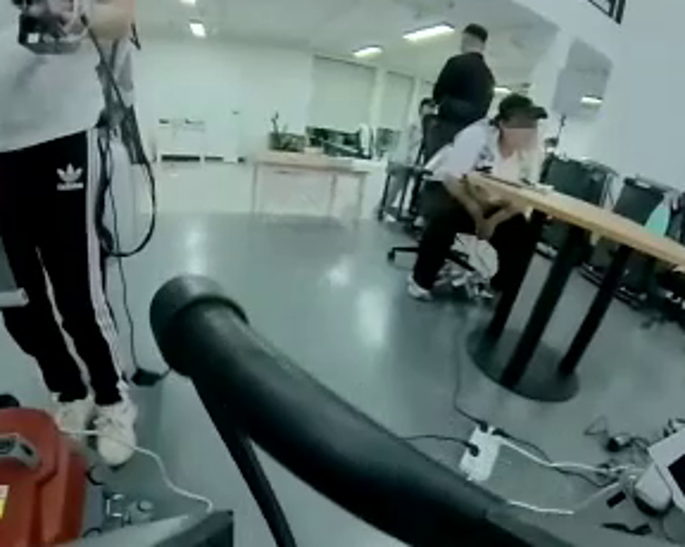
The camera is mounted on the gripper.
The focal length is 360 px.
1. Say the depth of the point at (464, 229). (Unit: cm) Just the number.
198.5
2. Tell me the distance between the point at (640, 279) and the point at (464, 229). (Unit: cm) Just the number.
193.5
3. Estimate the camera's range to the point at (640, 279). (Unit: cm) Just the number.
253.7
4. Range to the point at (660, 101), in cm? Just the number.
285.2
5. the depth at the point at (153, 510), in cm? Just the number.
70.5
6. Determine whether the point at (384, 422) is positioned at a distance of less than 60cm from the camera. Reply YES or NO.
NO
